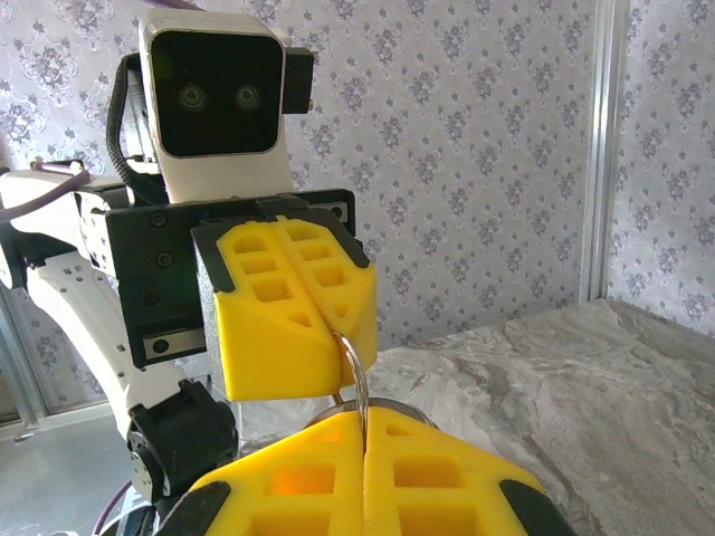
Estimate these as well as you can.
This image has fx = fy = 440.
Q: is the surface at (514, 460) more distant from the lens than the surface at (235, 184)
A: yep
Q: Need depth of the surface at (182, 108) from the camera. A rough figure will do. Spell it out.
A: fifteen centimetres
Q: the depth at the surface at (442, 392)? A rough figure will do. Spell it out.
A: sixty-two centimetres
Q: Give me the depth of the surface at (575, 165). A rough figure will do. Spell it out.
A: eighty-three centimetres
Q: Guess how far the surface at (325, 334) is from the lens. A rough figure will do. Spell it out.
A: eleven centimetres
Q: How much distance separates the camera from the surface at (574, 188)? A rough figure will do. Spell it out.
A: eighty-four centimetres
Q: Measure the straight-line distance from the surface at (325, 334) to the surface at (182, 108). A rough figure will do. Spell it out.
A: nine centimetres
